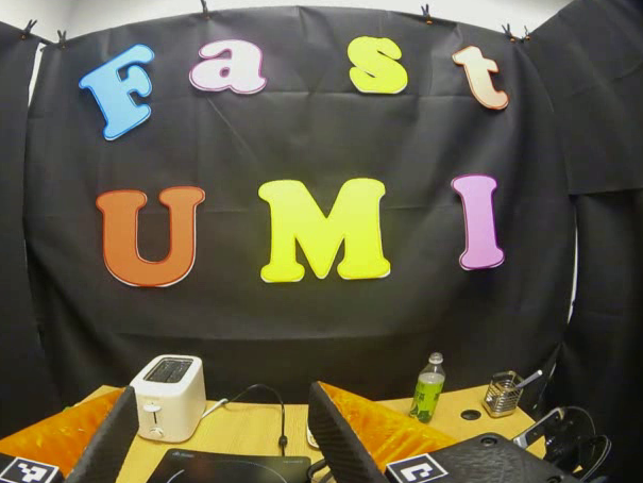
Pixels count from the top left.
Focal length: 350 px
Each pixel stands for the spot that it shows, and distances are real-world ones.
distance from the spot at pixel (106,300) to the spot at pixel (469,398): 103 centimeters
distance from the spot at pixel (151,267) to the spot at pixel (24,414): 68 centimeters
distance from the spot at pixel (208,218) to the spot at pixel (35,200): 56 centimeters
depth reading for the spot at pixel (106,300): 78 centimeters
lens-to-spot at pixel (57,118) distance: 75 centimeters
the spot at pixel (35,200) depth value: 74 centimeters
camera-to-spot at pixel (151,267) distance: 80 centimeters
